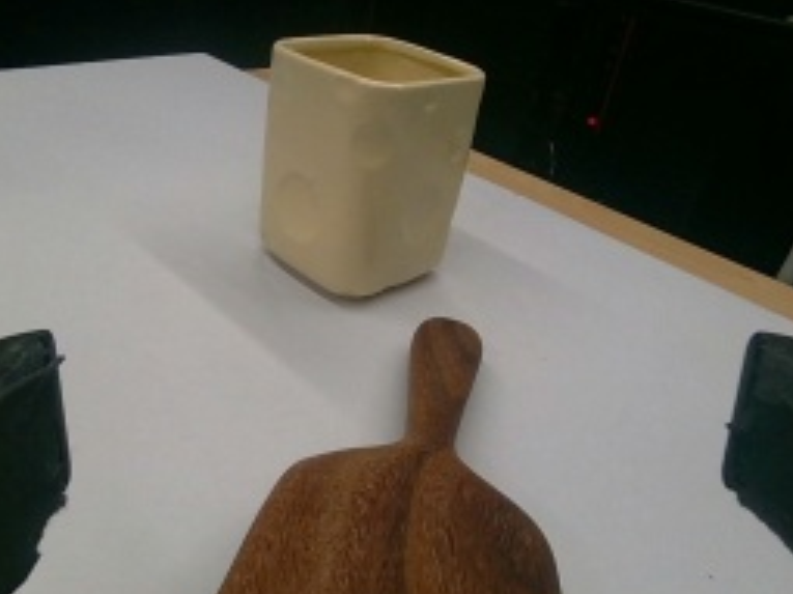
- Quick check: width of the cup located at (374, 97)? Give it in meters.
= 0.095
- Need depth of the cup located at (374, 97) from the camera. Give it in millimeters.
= 277
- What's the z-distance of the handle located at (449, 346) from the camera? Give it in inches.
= 10.7
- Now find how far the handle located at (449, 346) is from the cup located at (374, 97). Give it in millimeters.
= 106
